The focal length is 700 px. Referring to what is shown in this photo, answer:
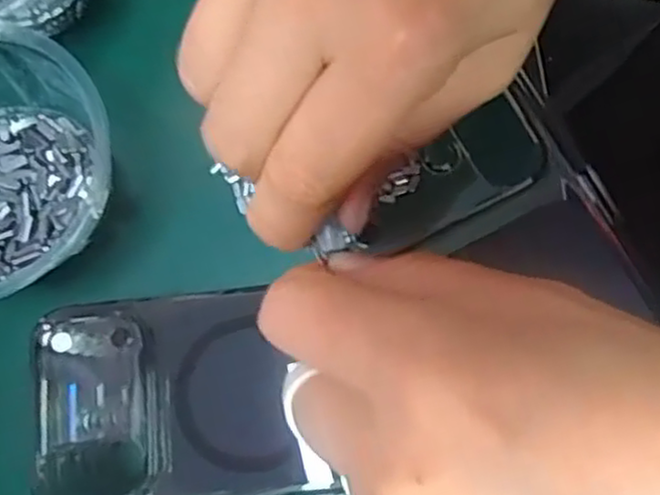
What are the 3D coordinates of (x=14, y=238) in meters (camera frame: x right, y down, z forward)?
(-0.128, -0.003, 0.315)

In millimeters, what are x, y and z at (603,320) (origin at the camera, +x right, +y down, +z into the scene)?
(55, 15, 133)

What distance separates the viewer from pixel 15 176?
0.324 m

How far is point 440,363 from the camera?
12.0 centimetres

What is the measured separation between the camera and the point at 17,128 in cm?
33.5

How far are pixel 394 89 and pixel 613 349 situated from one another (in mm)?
69

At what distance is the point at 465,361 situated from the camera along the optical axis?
11.9cm

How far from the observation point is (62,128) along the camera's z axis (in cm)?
33.2

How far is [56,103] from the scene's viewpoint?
0.329 meters

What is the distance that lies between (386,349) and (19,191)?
0.806 feet

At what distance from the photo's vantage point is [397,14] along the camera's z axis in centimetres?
13.8

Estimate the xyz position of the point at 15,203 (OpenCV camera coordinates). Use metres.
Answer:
(-0.130, -0.018, 0.321)

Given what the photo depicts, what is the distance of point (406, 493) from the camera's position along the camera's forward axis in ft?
0.386

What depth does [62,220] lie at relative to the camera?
1.035 ft

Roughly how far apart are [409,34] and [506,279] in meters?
0.057

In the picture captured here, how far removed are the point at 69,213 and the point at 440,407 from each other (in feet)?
0.783
